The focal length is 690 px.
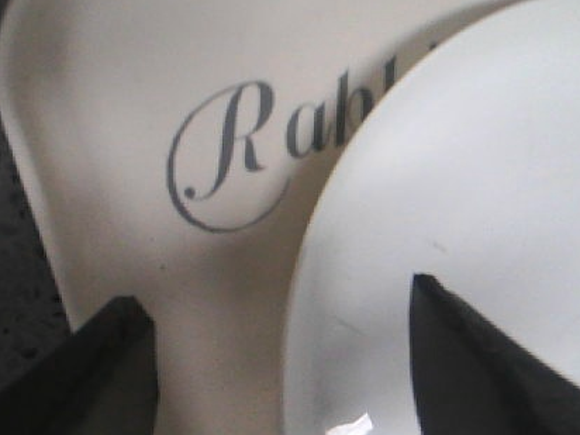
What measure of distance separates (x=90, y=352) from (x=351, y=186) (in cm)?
7.9

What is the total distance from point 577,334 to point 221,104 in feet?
0.358

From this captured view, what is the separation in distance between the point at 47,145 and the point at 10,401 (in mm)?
73

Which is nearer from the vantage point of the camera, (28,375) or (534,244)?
(28,375)

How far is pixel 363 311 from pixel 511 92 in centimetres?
7.0

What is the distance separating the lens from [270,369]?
160 millimetres

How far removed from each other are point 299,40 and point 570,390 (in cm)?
10.6

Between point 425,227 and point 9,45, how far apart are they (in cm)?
10.3

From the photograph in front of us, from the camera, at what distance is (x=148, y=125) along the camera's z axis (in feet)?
0.509

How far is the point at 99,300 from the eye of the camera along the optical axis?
0.146 m

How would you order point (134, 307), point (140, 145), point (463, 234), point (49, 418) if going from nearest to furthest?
point (49, 418) < point (134, 307) < point (140, 145) < point (463, 234)

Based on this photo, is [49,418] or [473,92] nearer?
[49,418]

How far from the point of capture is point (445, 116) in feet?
0.559

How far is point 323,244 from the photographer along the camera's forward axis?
15.9 cm

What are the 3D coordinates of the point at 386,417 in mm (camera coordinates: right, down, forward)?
(23, 47, 166)

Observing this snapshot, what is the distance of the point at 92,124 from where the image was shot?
0.152 m

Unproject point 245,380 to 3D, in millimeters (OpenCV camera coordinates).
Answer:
(-10, 37, 158)

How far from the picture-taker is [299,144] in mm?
163

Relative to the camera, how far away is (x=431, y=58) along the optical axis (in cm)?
15.6

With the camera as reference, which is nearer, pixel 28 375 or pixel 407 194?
pixel 28 375

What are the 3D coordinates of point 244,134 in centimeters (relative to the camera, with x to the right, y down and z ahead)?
(-1.1, -1.9, 16.0)

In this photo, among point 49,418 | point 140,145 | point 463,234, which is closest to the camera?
point 49,418

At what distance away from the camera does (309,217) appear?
0.163 meters
